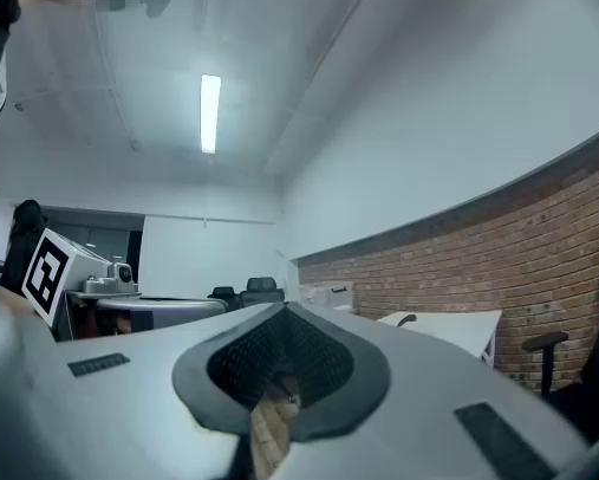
(1) Less than 300 cm from the camera: is that where point [379, 88] is?
Solution: yep
(2) camera to point [306, 253] distance pls
(in centimeters)
Solution: About 257 cm from the camera.
(3) Would you say point [230, 213] lies more than 430 cm from where the camera is?
Solution: nope
(4) Can you estimate how far point [414, 161] is from point [379, 88], in centimeters?
Solution: They're about 83 cm apart.
(5) Is point [353, 104] nearer the camera than point [433, 104], or is it the reverse?
Solution: Point [433, 104] is closer.
(6) Let me check the distance from point [353, 104] to point [386, 182]. (in centimeters)
Solution: It comes to 100 cm.
(7) What is the direct line distance between point [433, 104] and point [230, 213], in centimeters?
Solution: I get 303 cm.
(8) What's farther from the viewpoint: point [386, 182] or point [414, 161]?
Solution: The farther one is point [386, 182].
